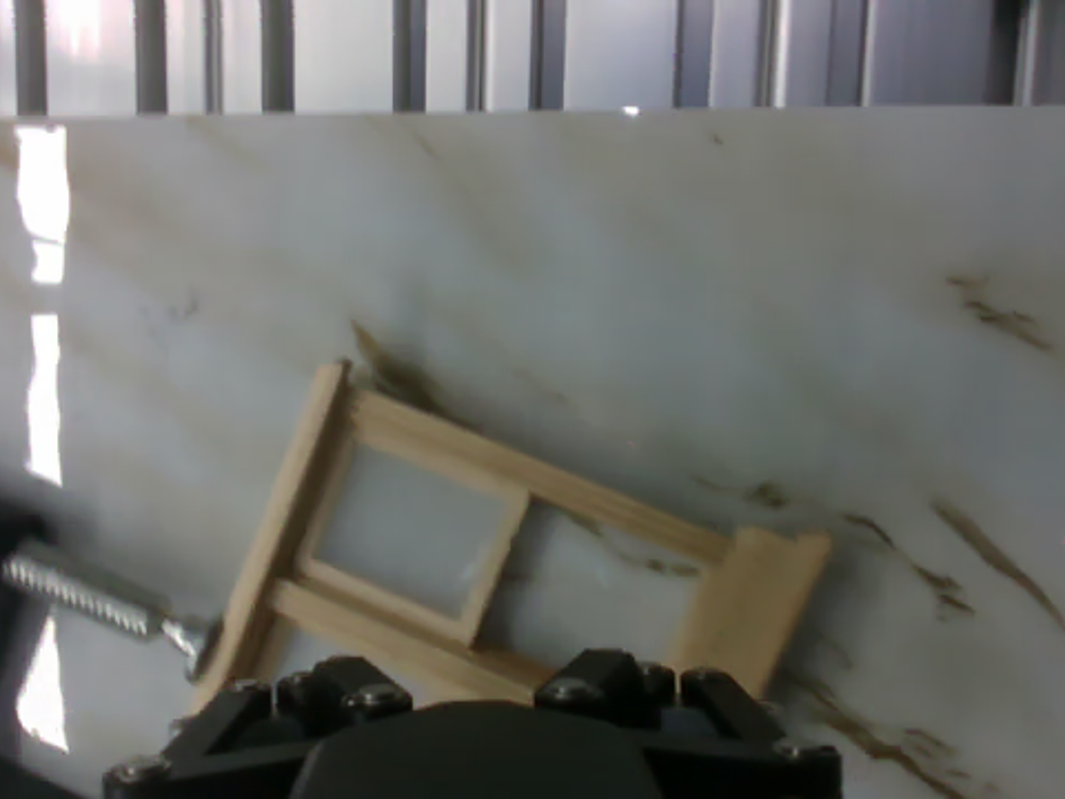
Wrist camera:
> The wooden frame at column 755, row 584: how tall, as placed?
0.022 m.
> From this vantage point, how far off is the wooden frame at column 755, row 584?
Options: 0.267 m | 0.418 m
0.267 m
